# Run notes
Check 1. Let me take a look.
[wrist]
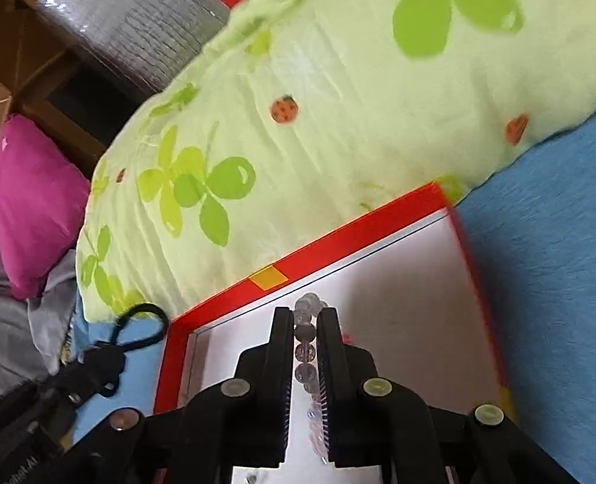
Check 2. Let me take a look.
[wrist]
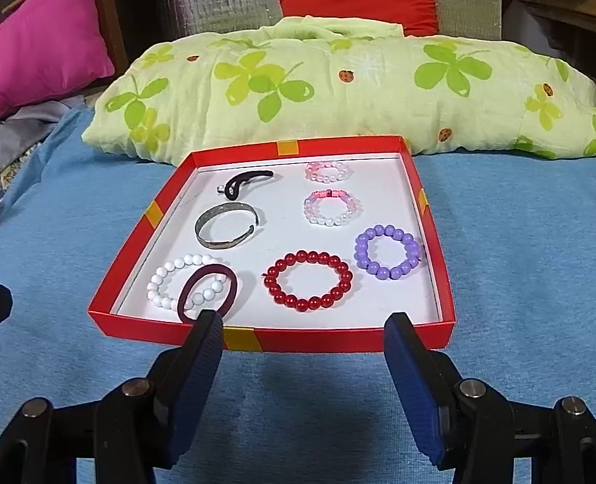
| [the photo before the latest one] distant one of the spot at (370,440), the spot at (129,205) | the spot at (129,205) |
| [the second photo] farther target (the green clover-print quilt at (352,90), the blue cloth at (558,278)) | the green clover-print quilt |
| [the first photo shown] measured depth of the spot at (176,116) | 33 cm |
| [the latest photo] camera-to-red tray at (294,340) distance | 23 cm |
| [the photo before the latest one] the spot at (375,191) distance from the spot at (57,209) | 72 cm |
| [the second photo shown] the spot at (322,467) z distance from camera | 17 cm |
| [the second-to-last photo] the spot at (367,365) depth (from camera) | 9 cm |
